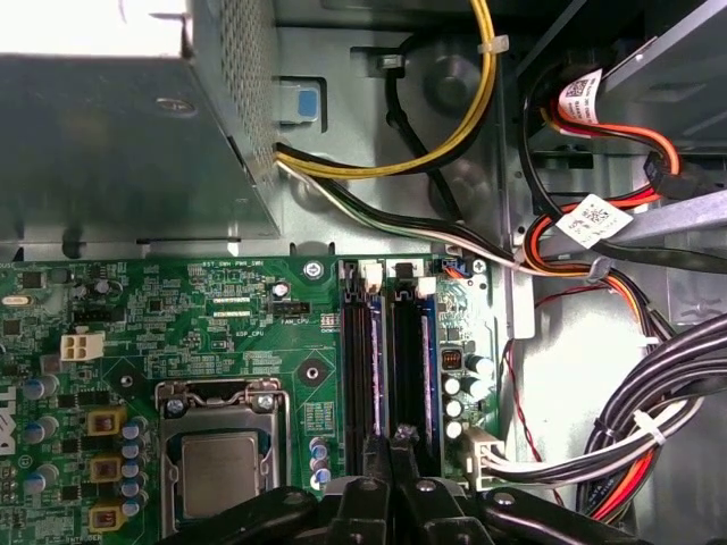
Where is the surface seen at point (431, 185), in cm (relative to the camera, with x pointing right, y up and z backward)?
(3.2, 4.4, -21.1)

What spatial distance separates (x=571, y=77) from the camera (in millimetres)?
149

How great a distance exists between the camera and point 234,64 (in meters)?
0.083

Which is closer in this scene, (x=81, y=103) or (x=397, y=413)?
(x=81, y=103)

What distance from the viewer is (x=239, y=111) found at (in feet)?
0.288

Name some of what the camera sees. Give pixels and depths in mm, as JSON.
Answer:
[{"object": "processor socket", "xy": [222, 466], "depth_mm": 179}]

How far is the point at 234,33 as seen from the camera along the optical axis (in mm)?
84

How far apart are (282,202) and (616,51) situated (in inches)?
5.31

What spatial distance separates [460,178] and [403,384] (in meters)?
0.099

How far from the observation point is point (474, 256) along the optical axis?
0.645 ft

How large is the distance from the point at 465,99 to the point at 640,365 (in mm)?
139

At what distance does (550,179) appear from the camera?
21.3 centimetres

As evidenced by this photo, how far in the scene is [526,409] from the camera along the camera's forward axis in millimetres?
213

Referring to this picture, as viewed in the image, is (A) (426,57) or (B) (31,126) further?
(A) (426,57)

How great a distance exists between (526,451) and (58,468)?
201mm

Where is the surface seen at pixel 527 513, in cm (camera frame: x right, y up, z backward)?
(3.4, -4.8, -9.1)

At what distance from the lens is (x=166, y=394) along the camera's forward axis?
0.181 m

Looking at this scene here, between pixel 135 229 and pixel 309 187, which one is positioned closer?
pixel 135 229
